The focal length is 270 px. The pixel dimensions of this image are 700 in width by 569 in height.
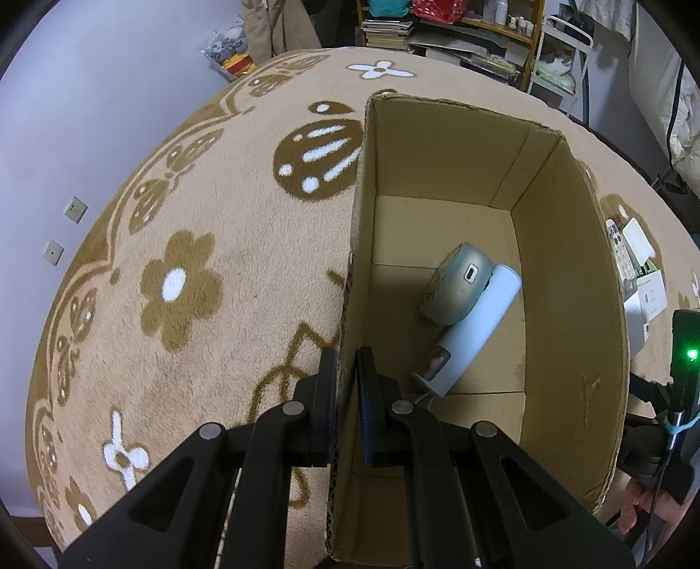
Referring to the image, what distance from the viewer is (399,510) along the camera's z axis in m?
0.145

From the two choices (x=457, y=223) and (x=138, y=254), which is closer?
(x=457, y=223)

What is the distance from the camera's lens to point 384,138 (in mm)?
165

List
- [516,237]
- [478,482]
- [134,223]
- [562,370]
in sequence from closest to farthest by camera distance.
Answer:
[478,482], [562,370], [516,237], [134,223]

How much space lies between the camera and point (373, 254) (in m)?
0.212

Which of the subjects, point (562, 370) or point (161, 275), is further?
point (161, 275)

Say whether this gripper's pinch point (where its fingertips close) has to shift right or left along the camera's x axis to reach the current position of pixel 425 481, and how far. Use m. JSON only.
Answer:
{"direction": "right", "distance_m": 0.019}

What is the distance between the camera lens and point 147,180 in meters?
0.310

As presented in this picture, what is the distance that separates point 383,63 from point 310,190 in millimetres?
318

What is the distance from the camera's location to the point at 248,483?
1.85 inches

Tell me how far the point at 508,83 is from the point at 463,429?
119.2 cm

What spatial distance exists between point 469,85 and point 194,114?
0.481 metres

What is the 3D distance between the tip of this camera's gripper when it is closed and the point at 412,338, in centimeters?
7.6

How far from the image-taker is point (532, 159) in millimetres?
148

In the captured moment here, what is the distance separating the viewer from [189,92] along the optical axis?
30.90 inches

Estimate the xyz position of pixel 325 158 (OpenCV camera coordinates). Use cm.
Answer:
(-2.1, -13.0, 25.4)

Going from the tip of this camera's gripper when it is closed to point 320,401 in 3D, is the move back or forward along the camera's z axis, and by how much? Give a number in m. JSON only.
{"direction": "back", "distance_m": 0.049}

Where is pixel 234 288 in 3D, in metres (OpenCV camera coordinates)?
(-0.095, 0.002, 0.217)

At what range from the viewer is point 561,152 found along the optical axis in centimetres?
12.5

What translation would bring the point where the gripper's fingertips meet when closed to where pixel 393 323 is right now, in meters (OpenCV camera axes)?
(0.035, -0.008, 0.064)

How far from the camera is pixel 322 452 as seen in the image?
64 mm

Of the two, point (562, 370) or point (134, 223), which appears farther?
point (134, 223)

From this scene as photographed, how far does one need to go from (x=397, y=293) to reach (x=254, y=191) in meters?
0.173

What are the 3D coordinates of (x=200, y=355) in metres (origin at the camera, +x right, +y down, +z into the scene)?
(-0.123, 0.058, 0.200)

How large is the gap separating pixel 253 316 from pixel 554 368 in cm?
22.8

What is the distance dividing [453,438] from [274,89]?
47.8 centimetres

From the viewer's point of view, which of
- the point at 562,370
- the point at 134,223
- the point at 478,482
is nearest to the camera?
the point at 478,482
